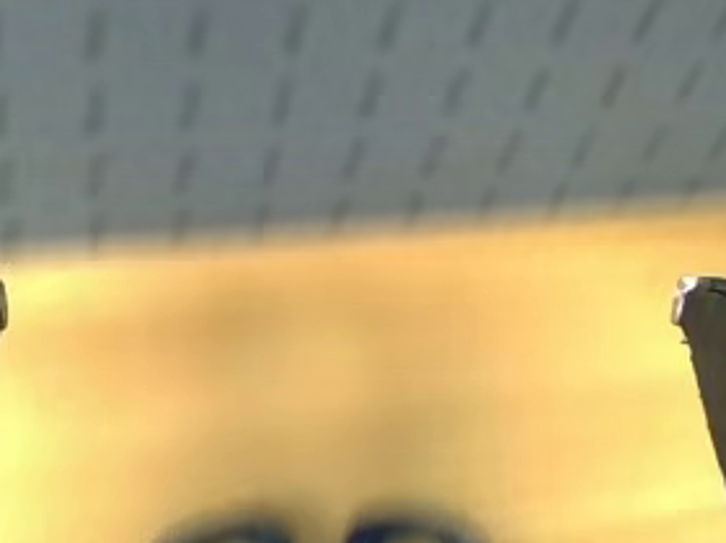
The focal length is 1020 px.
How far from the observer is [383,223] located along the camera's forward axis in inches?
12.34

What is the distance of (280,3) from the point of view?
23.2cm

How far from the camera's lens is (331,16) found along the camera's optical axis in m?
0.239

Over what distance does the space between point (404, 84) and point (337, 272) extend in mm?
71

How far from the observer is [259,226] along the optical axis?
11.71 inches

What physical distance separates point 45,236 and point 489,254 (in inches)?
5.48

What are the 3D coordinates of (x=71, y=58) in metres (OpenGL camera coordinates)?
(-0.067, 0.049, -0.227)

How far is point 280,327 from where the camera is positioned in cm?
30.0

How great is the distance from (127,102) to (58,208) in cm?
4.3

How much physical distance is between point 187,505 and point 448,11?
0.140 meters

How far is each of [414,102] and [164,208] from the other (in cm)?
7.4

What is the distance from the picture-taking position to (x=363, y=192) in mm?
298

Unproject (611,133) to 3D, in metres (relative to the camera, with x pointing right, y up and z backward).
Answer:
(0.072, 0.041, -0.305)

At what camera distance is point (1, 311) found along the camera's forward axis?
111 millimetres

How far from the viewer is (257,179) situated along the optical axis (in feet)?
0.919

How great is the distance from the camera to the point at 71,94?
9.31 inches

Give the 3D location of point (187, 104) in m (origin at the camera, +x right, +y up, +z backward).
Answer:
(-0.044, 0.042, -0.250)

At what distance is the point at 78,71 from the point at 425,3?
8.4 cm
